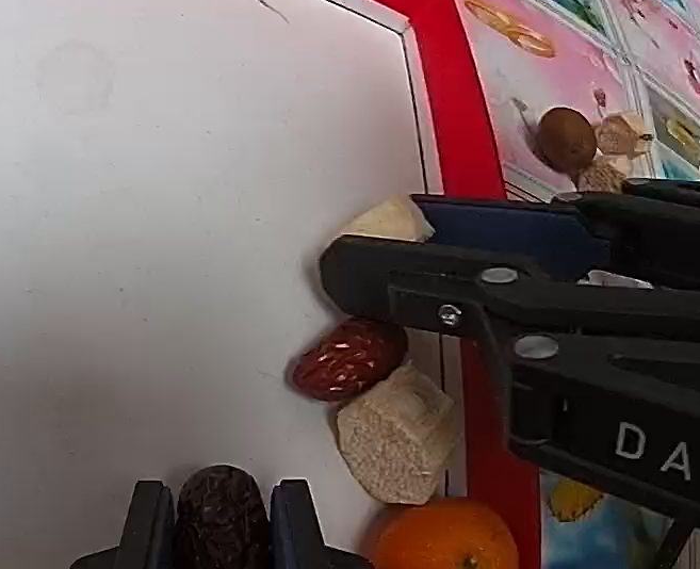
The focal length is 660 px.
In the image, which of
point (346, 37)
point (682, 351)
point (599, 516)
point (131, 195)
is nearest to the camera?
point (682, 351)

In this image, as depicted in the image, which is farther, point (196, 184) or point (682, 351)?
point (196, 184)

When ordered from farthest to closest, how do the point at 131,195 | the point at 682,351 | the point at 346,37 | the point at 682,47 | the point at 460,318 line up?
1. the point at 682,47
2. the point at 346,37
3. the point at 131,195
4. the point at 460,318
5. the point at 682,351

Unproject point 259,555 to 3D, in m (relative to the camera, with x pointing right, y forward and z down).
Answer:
(-0.015, 0.108, 0.048)

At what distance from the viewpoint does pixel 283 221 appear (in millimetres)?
168

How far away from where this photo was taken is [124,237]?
5.54 inches

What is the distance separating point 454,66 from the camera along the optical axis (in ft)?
0.697

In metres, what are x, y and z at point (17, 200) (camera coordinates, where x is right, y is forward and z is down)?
(-0.072, 0.130, -0.020)

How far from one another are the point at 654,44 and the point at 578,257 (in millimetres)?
324

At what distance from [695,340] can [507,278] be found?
1.47 inches

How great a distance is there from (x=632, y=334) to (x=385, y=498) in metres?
0.070

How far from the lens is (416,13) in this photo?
232mm

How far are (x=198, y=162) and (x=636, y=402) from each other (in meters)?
0.120

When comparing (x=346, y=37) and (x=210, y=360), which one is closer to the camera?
(x=210, y=360)

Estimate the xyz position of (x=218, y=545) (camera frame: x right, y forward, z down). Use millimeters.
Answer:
(-22, 106, 45)

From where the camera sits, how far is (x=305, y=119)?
0.619 ft

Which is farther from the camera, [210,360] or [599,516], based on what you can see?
[599,516]

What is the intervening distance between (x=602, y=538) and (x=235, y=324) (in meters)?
0.137

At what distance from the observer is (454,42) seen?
0.215 meters

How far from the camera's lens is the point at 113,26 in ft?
0.543

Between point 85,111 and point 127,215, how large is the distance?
0.031 metres

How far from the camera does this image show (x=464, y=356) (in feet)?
0.582

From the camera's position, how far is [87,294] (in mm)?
131
